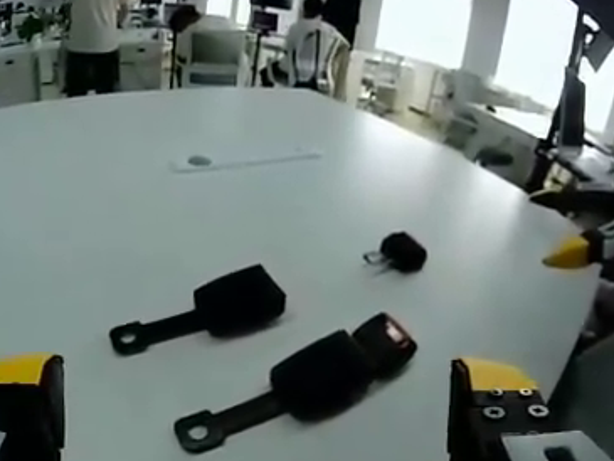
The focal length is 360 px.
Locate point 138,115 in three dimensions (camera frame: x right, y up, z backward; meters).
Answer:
(-0.408, 0.279, -0.770)

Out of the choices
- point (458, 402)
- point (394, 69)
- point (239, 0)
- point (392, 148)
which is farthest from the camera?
point (239, 0)

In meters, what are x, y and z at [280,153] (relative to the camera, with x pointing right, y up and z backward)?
(-0.051, 0.149, -0.687)

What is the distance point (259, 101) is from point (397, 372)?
3.014 ft

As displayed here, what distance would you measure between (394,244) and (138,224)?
0.32 meters

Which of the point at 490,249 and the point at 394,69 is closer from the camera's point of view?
the point at 490,249

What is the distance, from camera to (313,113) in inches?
39.72

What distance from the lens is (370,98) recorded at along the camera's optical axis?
13.863 feet

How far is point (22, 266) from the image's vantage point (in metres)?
0.30

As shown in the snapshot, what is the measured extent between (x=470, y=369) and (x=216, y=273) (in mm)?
308

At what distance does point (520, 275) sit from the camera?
465 millimetres

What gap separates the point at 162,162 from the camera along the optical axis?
1.873ft

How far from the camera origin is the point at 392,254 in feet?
1.40

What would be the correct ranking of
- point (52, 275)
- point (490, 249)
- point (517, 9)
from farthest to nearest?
point (517, 9), point (490, 249), point (52, 275)

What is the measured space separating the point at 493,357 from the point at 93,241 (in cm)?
46.5

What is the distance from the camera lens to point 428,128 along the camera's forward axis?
3.88m

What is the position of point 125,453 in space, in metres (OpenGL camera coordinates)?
(-0.116, -0.160, -0.189)

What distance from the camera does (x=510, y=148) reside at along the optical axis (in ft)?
7.28

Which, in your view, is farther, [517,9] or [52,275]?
[517,9]

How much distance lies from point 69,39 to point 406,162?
94.78 inches

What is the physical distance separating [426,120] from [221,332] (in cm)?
441.0

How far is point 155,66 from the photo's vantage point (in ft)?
9.05

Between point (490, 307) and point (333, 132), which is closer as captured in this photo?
point (490, 307)
